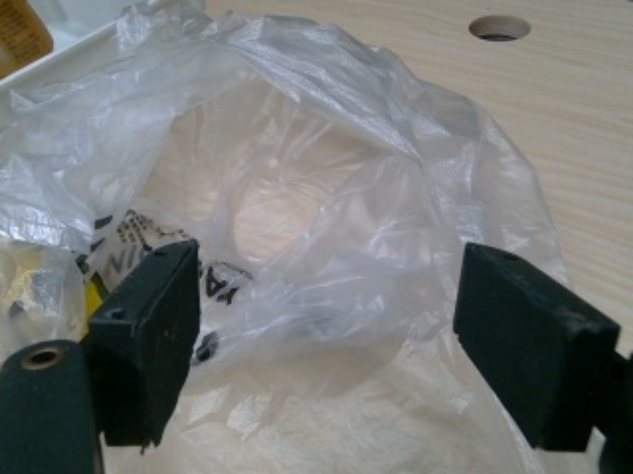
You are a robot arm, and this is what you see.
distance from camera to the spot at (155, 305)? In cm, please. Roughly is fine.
7
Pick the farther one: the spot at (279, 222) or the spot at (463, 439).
spot at (279, 222)
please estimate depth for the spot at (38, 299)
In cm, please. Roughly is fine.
18
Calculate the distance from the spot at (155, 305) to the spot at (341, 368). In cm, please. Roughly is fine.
14
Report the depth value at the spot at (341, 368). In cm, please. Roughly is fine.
20
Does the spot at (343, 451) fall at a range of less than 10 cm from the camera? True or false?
False.
